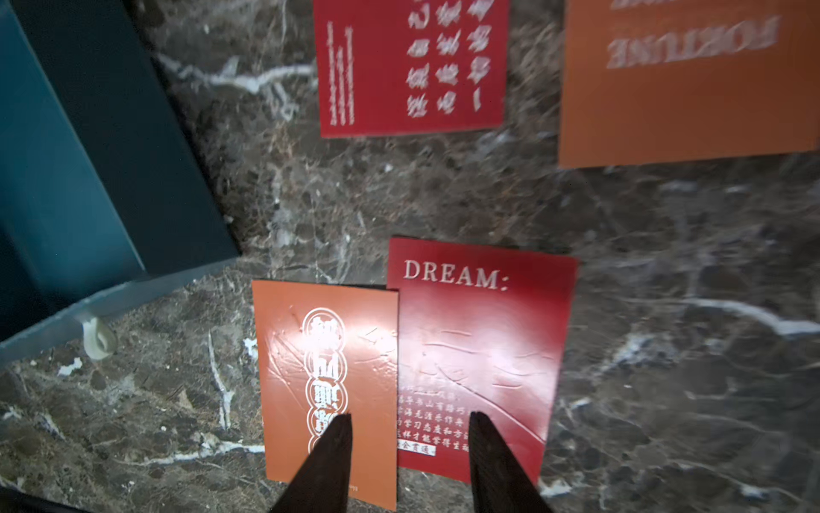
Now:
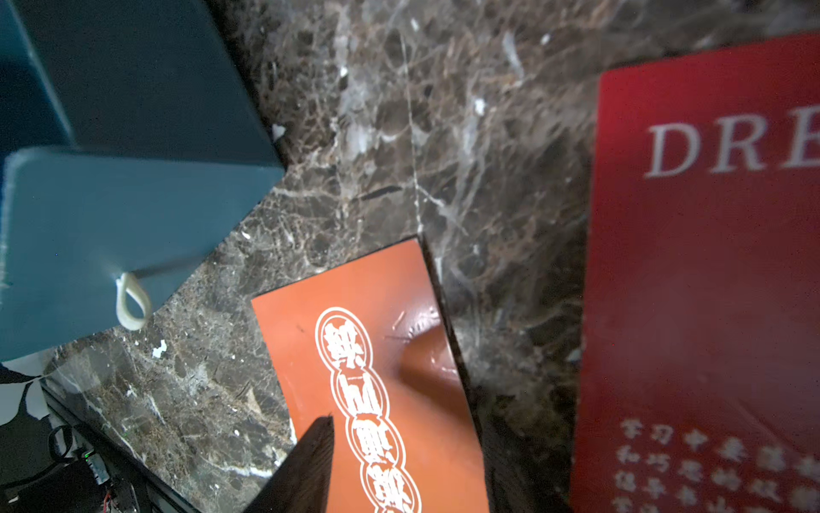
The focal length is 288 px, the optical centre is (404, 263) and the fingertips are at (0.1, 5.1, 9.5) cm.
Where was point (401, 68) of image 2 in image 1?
[310, 210]
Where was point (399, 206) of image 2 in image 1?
[307, 276]
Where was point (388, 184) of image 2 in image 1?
[301, 263]
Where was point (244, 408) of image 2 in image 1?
[174, 407]
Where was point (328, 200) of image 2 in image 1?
[262, 266]
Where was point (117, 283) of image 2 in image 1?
[85, 324]
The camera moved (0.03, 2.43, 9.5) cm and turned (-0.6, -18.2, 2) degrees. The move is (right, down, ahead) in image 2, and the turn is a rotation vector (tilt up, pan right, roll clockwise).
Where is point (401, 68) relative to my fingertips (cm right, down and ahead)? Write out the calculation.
Match in image 1: (310, 210)
Lens distortion: small
Corrected for the turn = (310, 210) rotated by (0.6, 18.2, -2) degrees = (403, 211)
Parallax in y = 211 - 68 = 143 px
Pixels from centre = 211 - 263 = -52 px
Depth = (focal length * move down - pixels from centre * move ahead) / parallax = (288 * 2.43 - (-52) * 9.5) / 143 = (699.84 - (-494)) / 143 = 1193.84 / 143 = 8.3 cm
Right of the camera ~ -0.1 cm
Down from the camera ~ -5.3 cm
Offset = (right, down, depth) - fingertips = (-0.1, -5.3, 8.3) - (0.1, 5.1, 9.5) = (-0.2, -10.4, -1.2) cm
If I closed now, would that point be between the fingertips? no
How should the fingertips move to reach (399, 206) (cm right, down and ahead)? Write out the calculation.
Match in image 1: (307, 276)
Lens distortion: small, but non-square pixels can throw off triangulation
Depth ~ 9.7 cm
Right of the camera = (x - centre x) * depth / focal length = (399 - 404) * 9.7 / 288 = -0.2 cm
Down from the camera = (y - centre y) * depth / focal length = (206 - 263) * 9.7 / 288 = -1.9 cm
Offset = (right, down, depth) - fingertips = (-0.2, -1.9, 9.7) - (0.1, 5.1, 9.5) = (-0.3, -7.0, 0.2) cm
If I closed now, would that point be between the fingertips? no
